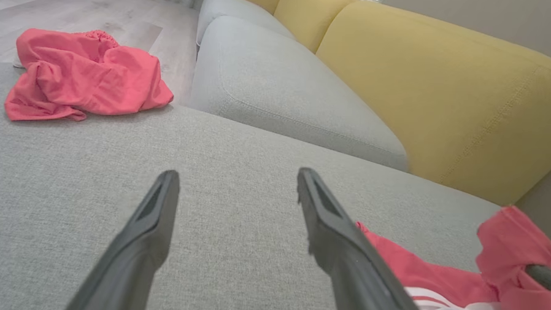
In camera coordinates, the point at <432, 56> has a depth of 93.9 cm.
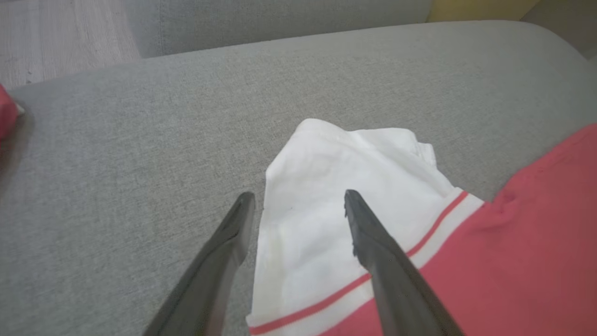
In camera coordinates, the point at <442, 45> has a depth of 25.2 cm.
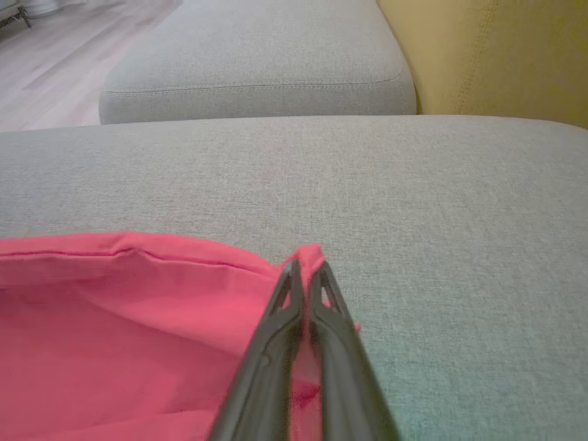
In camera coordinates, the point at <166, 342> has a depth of 14.3 cm.
